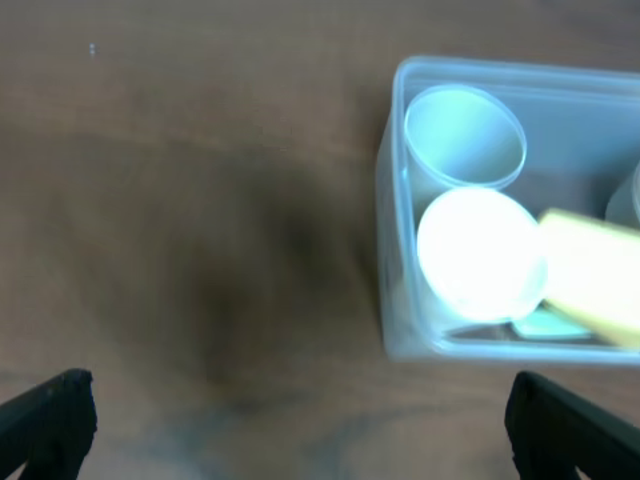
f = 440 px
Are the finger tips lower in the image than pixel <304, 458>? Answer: No.
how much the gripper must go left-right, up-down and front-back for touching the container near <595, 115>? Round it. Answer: Right by 9 inches, up by 1 inch, forward by 10 inches.
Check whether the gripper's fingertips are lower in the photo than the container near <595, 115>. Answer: Yes.
